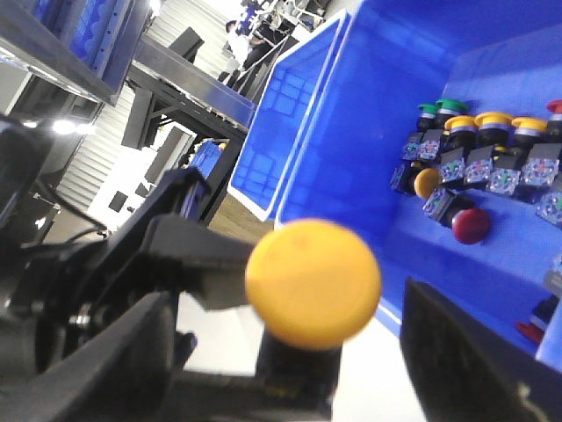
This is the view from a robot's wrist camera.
To guard the red button at pixel (471,223) against a sideways collision with the yellow button at pixel (313,274), on which side of the red button at pixel (471,223) should a bumper go, left or right? left
If a wiper moved rightward across the whole photo, which would it pass later, the yellow button at pixel (313,274) or the red button at pixel (471,223)? the red button
